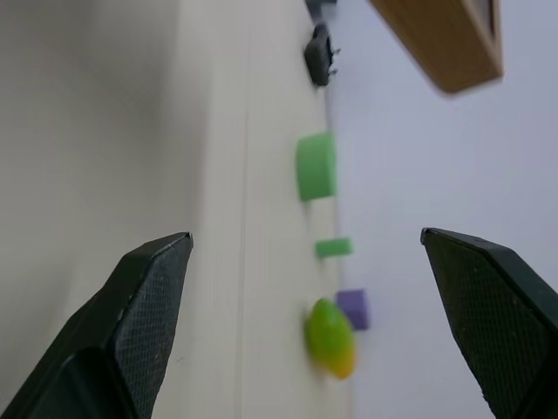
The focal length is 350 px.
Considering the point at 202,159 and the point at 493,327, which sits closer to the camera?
the point at 493,327

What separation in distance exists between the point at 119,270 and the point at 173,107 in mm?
164

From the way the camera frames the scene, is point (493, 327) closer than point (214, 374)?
Yes

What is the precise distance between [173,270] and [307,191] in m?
0.362

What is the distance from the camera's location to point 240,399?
21.8 cm

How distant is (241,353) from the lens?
23.1 centimetres

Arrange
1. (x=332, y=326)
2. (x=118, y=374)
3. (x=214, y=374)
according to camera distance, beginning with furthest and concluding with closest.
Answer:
(x=332, y=326) > (x=214, y=374) > (x=118, y=374)

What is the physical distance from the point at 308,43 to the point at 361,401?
2.026 feet

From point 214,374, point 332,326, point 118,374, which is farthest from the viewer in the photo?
point 332,326

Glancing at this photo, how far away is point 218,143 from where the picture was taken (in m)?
0.258

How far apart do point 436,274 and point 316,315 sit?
288mm

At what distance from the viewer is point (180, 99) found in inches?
8.76

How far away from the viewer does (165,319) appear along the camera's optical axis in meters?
0.080

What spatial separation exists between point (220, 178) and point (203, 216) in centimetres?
4.0

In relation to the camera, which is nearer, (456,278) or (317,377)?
(456,278)

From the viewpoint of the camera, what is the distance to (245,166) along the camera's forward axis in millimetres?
296

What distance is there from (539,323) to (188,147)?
20.0cm

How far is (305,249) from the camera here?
427 millimetres

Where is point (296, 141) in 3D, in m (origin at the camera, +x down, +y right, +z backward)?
(-0.092, 0.031, -0.471)

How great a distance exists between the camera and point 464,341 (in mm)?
80

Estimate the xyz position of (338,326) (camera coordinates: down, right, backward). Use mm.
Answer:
(124, 68, -364)

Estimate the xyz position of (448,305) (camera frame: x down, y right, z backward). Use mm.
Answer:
(25, 45, -89)

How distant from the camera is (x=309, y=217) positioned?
0.465 meters
